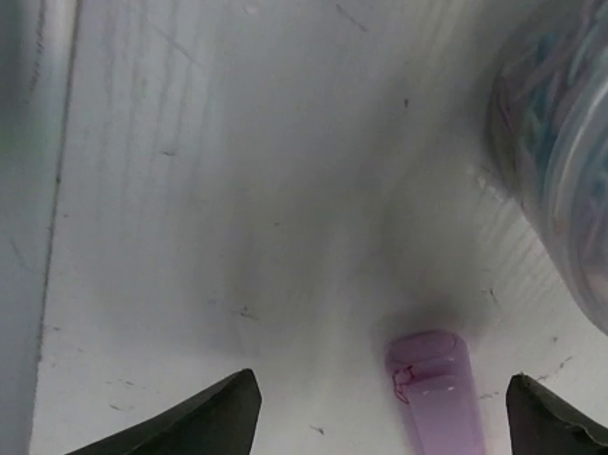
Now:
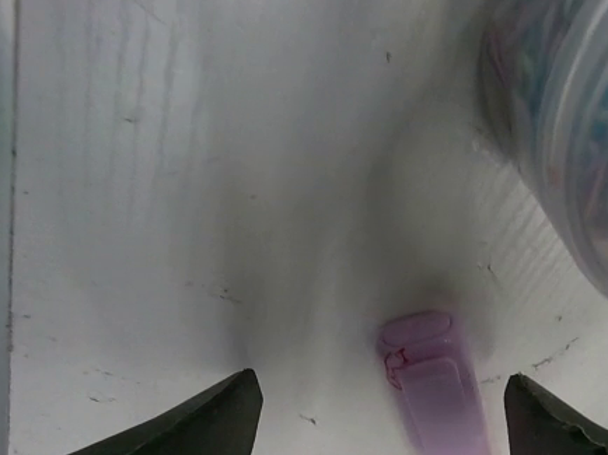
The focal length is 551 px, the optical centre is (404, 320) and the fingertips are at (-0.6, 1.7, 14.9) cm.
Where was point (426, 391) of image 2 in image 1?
[430, 405]
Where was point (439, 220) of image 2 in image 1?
[446, 248]
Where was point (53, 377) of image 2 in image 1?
[78, 385]
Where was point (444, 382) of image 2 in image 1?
[447, 398]
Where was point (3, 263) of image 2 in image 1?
[38, 279]
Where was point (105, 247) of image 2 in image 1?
[135, 267]
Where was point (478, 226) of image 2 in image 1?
[482, 254]
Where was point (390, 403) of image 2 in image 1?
[396, 415]
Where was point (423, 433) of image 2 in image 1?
[426, 444]
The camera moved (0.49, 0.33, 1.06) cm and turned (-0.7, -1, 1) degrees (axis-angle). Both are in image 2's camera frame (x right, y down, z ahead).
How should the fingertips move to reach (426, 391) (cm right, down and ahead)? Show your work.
In image 1: (430, 405)
Lens distortion: small
Without the rotation = (430, 405) rotated by (0.7, 1, -1) degrees = (441, 398)
Parallax in x = 441 - 426 = 15 px
Pixels from centre = 441 - 404 = 37 px
Depth = (focal length × move right - pixels from centre × move ahead) / parallax = (551 × 0.49 - 37 × 1.06) / 15 = (269.99 - 39.22) / 15 = 230.77 / 15 = 15.4 cm
Right of the camera = (x - centre x) × depth / focal length = (426 - 404) × 15.4 / 551 = 0.6 cm
Down from the camera = (y - centre y) × depth / focal length = (391 - 320) × 15.4 / 551 = 2.0 cm
From the fingertips = (right, down, depth) - fingertips = (0.6, 2.0, 15.4) - (-0.6, 1.7, 14.9) = (1.2, 0.3, 0.5) cm
Would the fingertips close on that exact spot? yes
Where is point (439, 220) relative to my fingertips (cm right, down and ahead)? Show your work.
In image 1: (446, 248)
Lens distortion: small
Without the rotation = (446, 248) rotated by (0.7, 1, -1) degrees = (454, 240)
Parallax in y = 240 - 220 = 20 px
Pixels from centre = 240 - 320 = -80 px
Depth = (focal length × move down - pixels from centre × move ahead) / parallax = (551 × 0.33 - (-80) × 1.06) / 20 = (181.83 - (-84.8)) / 20 = 266.63 / 20 = 13.3 cm
Right of the camera = (x - centre x) × depth / focal length = (439 - 404) × 13.3 / 551 = 0.8 cm
Down from the camera = (y - centre y) × depth / focal length = (220 - 320) × 13.3 / 551 = -2.4 cm
From the fingertips = (right, down, depth) - fingertips = (0.8, -2.4, 13.3) - (-0.6, 1.7, 14.9) = (1.4, -4.1, -1.6) cm
Would the fingertips close on that exact spot? no
